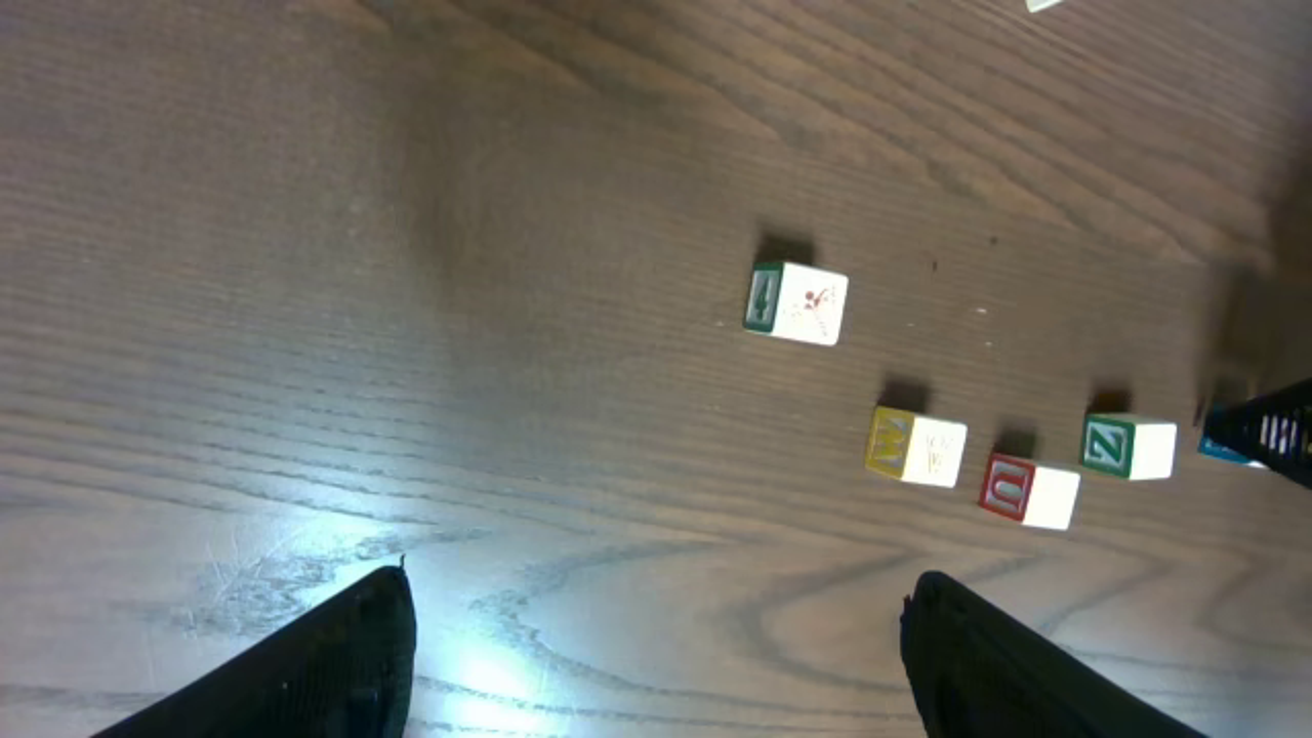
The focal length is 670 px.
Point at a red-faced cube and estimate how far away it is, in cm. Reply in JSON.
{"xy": [1032, 490], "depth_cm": 32.0}
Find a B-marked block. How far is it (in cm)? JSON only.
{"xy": [917, 441], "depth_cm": 29.6}
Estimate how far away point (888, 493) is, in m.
0.33
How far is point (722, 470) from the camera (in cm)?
30.0
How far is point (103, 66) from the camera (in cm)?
21.3
